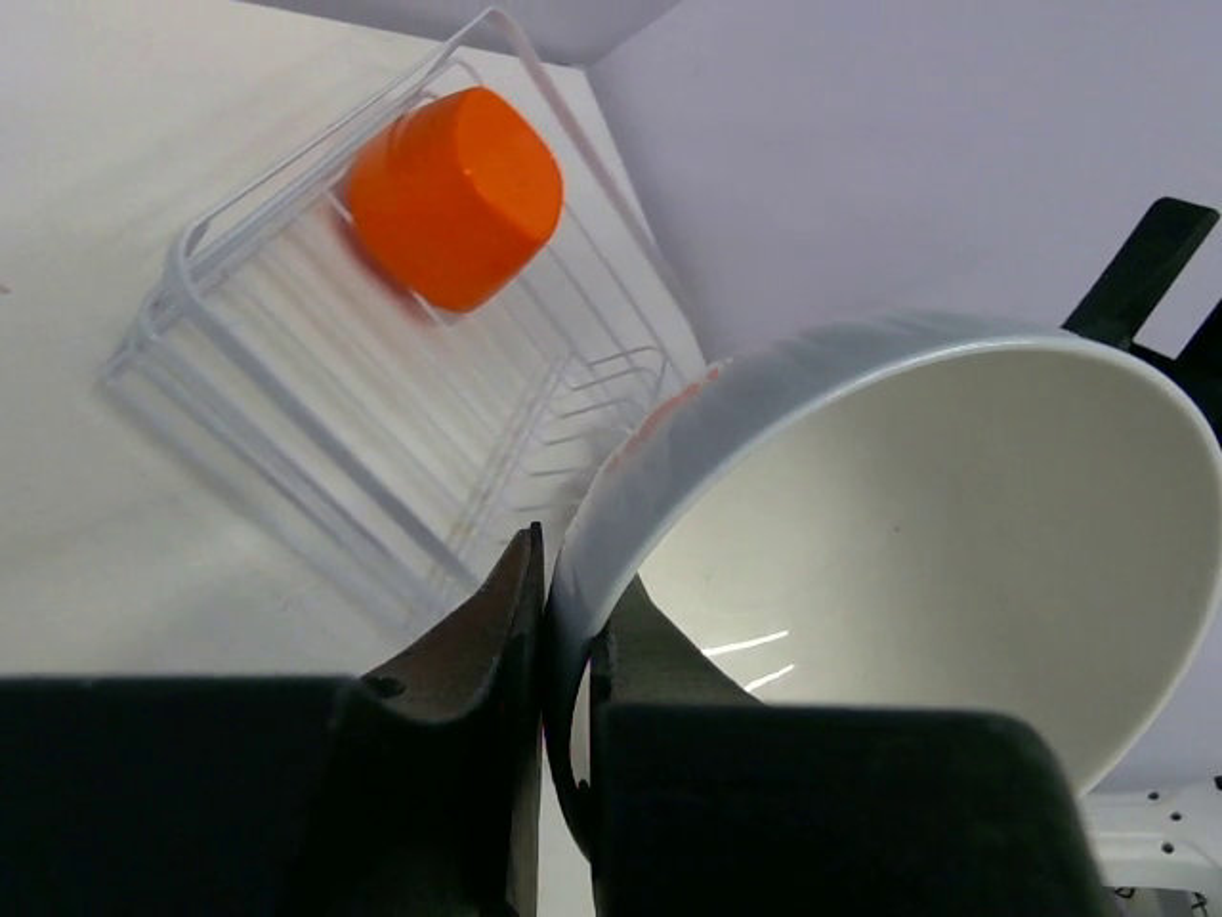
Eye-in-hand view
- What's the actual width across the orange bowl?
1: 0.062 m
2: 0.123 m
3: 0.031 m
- 2
